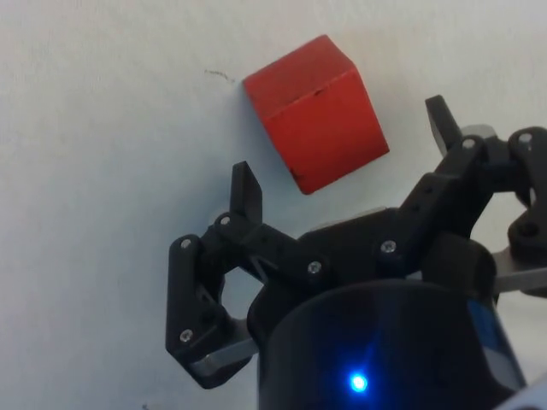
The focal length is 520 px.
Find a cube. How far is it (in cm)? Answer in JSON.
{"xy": [314, 114], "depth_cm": 23.3}
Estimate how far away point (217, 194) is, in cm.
30.3
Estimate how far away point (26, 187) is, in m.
0.274
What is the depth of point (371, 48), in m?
0.273
